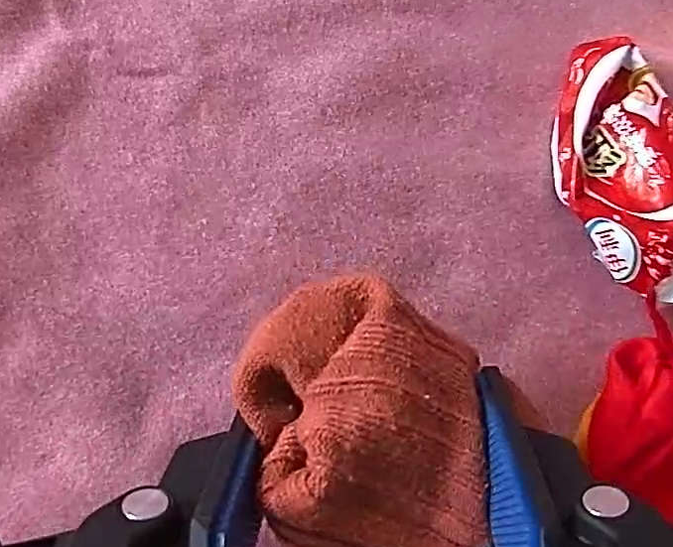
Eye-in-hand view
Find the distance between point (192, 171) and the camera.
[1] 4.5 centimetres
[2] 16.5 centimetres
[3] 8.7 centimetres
2
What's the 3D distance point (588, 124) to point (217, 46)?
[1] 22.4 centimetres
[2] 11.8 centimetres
2
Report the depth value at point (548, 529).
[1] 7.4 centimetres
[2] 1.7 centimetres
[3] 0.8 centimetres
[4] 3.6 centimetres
1
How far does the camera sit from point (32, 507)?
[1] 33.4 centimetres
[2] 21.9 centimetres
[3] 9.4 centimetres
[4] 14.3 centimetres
4
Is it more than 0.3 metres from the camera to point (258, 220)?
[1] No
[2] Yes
1
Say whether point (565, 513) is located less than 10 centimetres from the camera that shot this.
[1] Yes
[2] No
1
